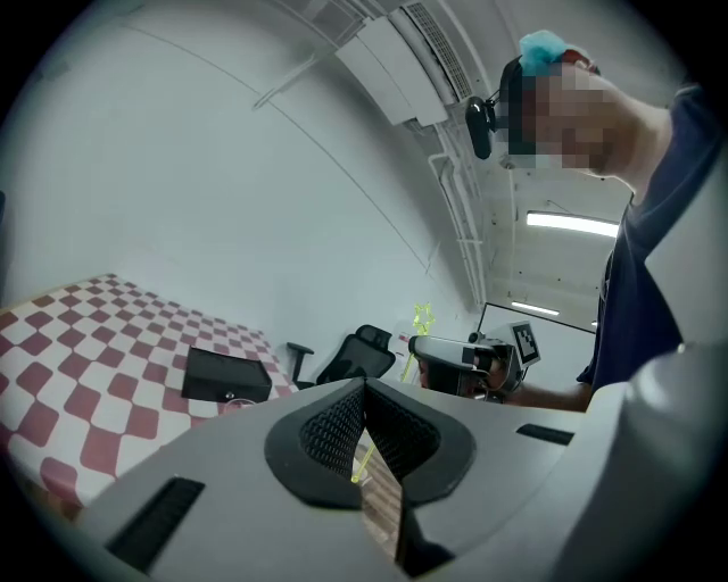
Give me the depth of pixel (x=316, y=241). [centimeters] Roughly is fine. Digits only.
121
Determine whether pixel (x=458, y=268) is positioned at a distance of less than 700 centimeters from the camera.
Yes.
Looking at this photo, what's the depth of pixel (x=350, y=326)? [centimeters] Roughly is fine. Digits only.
160
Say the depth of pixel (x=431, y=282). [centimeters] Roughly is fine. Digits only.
254
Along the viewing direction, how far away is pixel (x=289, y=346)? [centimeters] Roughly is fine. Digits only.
115
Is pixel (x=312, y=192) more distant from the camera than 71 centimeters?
Yes.
